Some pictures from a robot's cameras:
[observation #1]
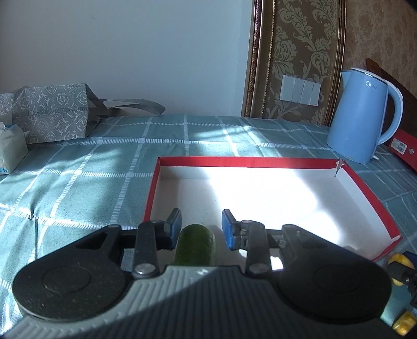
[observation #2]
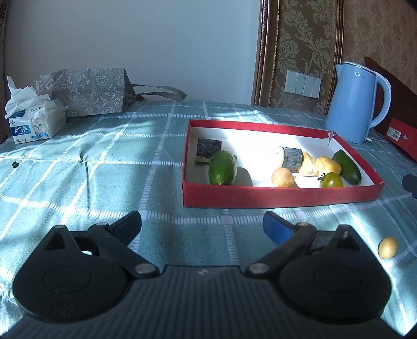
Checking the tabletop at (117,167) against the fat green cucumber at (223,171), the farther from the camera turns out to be the tabletop.
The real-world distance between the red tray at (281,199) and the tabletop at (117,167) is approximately 218 millimetres.
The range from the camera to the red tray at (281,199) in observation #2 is 199 millimetres.
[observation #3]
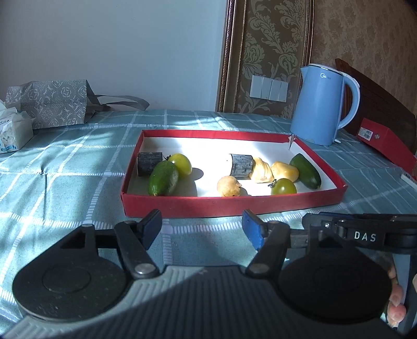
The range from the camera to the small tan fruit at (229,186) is 228 millimetres.
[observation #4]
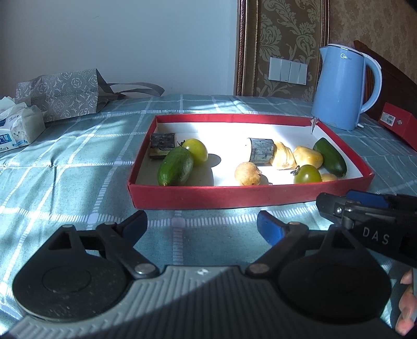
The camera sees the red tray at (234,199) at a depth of 183 millimetres.
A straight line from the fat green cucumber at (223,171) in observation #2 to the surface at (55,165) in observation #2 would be 261 millimetres long.
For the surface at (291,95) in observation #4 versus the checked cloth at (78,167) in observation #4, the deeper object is the surface at (291,95) in observation #4.
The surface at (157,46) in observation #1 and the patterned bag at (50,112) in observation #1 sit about 375 millimetres from each other.
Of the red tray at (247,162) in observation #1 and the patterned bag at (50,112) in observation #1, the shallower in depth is the red tray.
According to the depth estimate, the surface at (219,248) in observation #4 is 156 millimetres from the camera.
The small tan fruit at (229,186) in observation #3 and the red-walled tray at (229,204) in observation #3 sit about 31 millimetres from each other.
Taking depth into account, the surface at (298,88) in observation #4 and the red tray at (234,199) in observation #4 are 693 millimetres apart.
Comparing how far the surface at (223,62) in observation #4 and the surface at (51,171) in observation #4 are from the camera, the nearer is the surface at (51,171) in observation #4.
